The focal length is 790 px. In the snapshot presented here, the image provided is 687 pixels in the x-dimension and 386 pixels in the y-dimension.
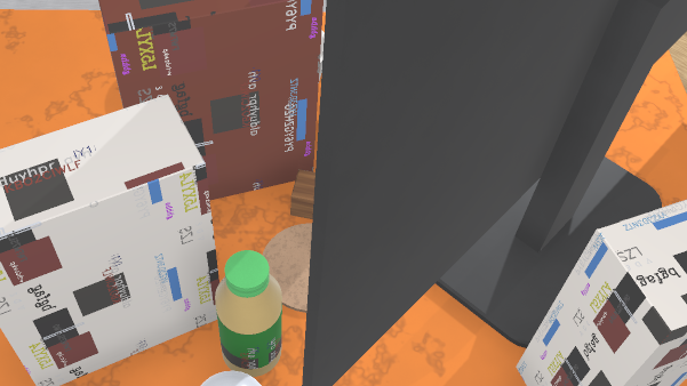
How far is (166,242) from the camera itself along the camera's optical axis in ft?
1.732

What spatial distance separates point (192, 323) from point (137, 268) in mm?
111

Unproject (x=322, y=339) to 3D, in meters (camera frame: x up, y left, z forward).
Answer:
(-0.083, 0.012, 0.445)

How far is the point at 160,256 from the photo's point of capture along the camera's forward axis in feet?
1.761

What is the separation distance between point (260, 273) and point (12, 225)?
0.162 metres

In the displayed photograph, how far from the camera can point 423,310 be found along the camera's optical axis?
0.665m

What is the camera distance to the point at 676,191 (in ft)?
2.491

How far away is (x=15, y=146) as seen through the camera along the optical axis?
48.2 cm

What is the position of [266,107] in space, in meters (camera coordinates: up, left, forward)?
(0.069, 0.062, 0.643)

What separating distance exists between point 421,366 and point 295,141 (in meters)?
0.217

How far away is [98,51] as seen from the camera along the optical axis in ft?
2.690

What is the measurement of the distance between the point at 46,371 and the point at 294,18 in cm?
31.8

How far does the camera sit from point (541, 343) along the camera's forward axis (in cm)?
58.8

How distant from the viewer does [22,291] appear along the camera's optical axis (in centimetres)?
49.1

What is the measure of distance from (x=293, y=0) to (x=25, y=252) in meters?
0.251

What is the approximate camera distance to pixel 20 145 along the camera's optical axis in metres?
0.483

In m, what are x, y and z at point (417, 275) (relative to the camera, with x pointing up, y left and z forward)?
(-0.055, -0.049, 0.526)
